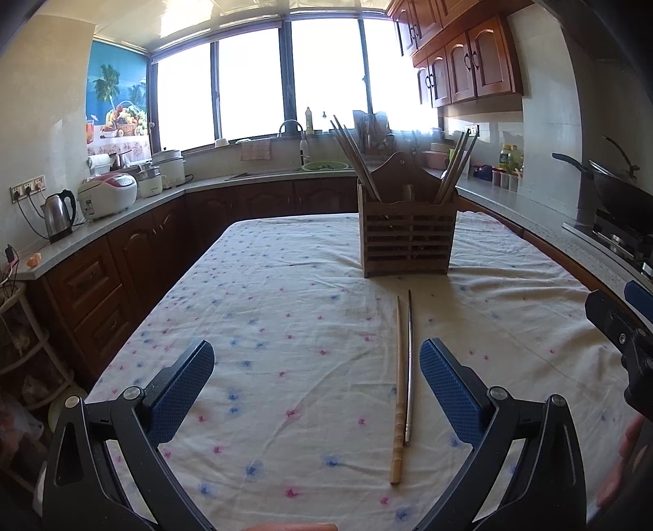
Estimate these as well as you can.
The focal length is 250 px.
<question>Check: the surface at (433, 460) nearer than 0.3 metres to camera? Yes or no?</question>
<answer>Yes.</answer>
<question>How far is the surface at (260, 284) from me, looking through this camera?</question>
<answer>37.4 centimetres.</answer>
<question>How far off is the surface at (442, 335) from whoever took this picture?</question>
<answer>24.7 centimetres.</answer>
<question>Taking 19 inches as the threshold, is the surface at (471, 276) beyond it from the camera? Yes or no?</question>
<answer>No.</answer>
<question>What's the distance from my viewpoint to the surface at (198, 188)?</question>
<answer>138.7 centimetres.</answer>
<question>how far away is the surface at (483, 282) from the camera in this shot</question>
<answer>32.9 centimetres.</answer>
